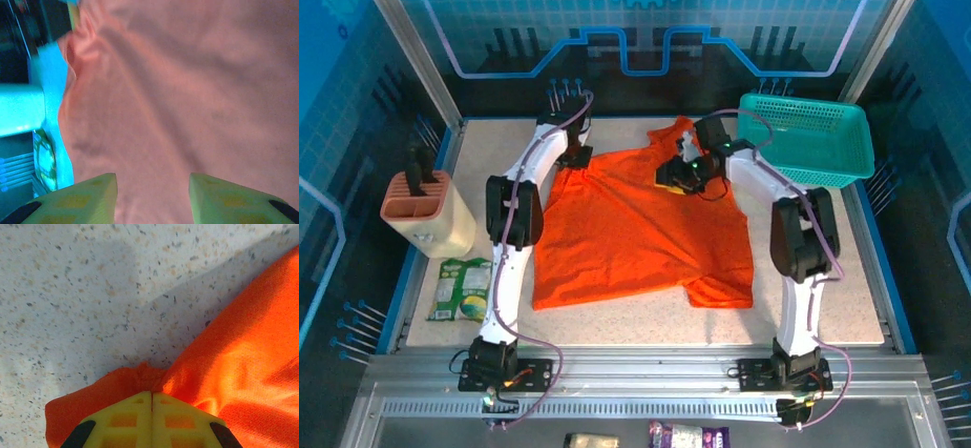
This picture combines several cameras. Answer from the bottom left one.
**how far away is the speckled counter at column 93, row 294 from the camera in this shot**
approx. 0.120 metres

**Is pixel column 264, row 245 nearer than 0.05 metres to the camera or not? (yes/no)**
no

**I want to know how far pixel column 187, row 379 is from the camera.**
approx. 0.101 metres

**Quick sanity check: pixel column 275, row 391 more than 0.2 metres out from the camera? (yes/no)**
no

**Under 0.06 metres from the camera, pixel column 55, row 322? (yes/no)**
no

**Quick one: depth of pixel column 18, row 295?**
approx. 0.128 metres

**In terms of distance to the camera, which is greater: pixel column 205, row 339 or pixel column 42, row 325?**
pixel column 42, row 325

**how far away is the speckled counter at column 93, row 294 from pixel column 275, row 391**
approx. 0.126 metres

